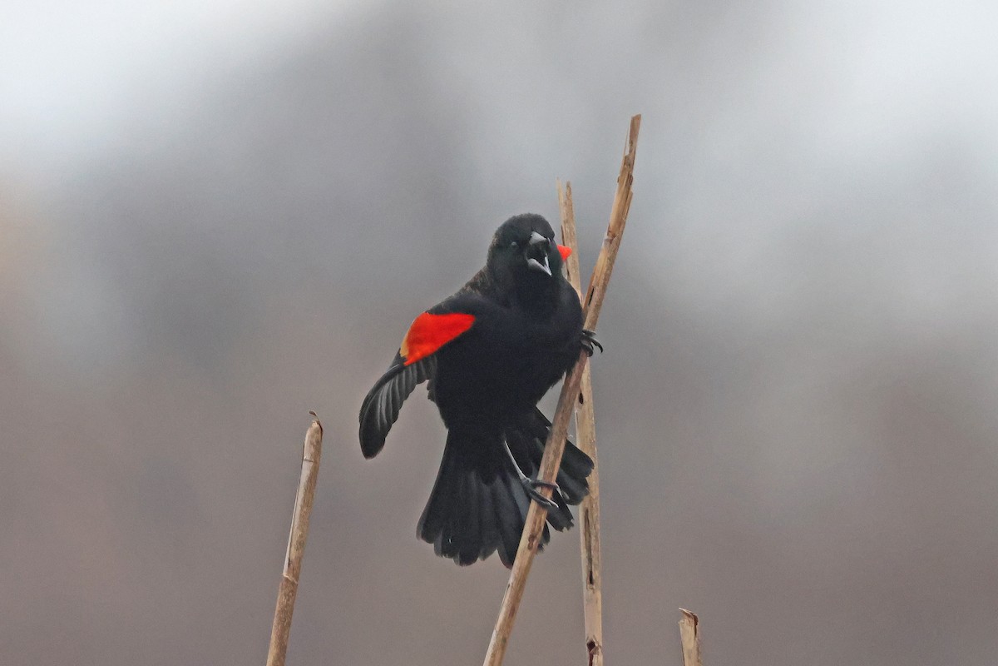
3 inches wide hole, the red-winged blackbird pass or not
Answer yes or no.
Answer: no
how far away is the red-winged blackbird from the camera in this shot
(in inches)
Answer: about 29.3 inches
